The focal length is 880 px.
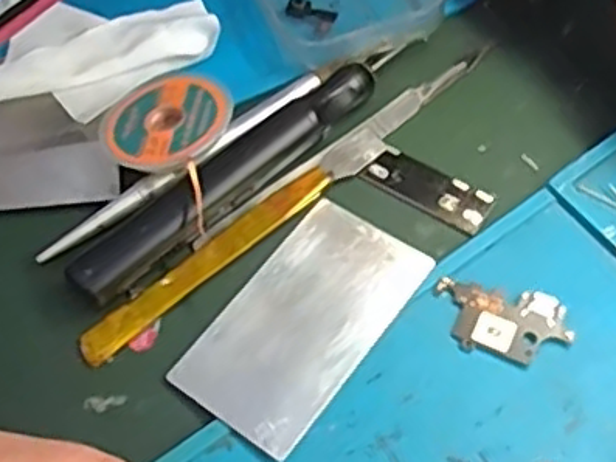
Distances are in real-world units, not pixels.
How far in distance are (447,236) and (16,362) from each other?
14.3 cm

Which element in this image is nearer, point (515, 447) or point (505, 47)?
point (515, 447)

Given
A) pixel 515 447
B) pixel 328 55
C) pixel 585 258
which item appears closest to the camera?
pixel 515 447

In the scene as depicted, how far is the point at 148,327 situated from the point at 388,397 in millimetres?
79

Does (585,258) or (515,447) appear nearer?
(515,447)

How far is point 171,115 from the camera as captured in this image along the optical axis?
0.985 ft

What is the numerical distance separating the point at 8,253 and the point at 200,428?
0.090m

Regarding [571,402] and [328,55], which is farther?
[328,55]

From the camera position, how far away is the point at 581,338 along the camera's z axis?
266 millimetres

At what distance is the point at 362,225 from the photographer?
0.290m

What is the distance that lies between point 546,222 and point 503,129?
41 mm

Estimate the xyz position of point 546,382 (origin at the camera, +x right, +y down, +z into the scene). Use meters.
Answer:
(0.071, 0.045, 0.261)

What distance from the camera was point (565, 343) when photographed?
0.265 meters

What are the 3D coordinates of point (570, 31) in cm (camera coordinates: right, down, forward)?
(9.2, -7.0, 30.8)

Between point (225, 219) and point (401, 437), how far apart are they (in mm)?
91

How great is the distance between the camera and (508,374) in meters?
0.263

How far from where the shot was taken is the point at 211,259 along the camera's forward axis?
282mm

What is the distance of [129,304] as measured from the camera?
0.909ft

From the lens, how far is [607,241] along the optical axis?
28.0 cm

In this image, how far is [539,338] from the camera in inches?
10.46

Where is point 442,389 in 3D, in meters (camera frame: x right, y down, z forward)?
(0.040, 0.047, 0.261)

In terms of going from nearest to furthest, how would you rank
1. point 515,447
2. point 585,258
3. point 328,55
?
1. point 515,447
2. point 585,258
3. point 328,55
